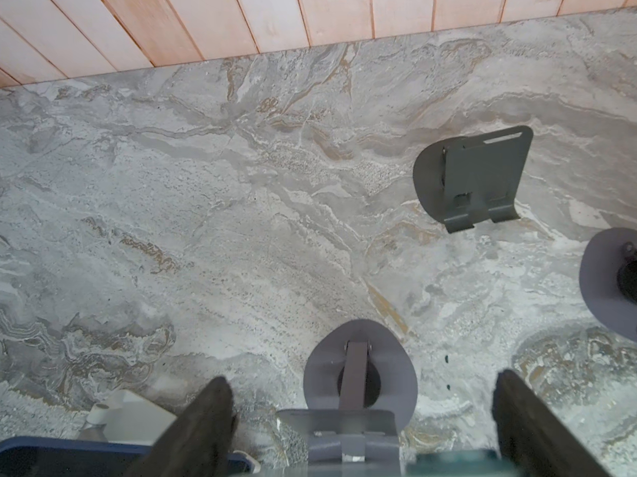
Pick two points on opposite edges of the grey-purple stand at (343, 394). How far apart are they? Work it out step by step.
Actual size ≈ 8.6 cm
Endpoints: (303, 385), (414, 411)
Size in the image = sqrt((414 - 303)^2 + (411 - 385)^2) = 114 px
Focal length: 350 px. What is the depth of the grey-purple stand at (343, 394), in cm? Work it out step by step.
Depth = focal length * actual size / size in the image = 350 * 8.6 / 114 = 26.4 cm
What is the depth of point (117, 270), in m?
0.323
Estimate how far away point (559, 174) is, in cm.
31.0
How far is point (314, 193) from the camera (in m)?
0.330
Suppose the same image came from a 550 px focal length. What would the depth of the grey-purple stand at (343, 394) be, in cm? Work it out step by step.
Depth = focal length * actual size / size in the image = 550 * 8.6 / 114 = 41.5 cm
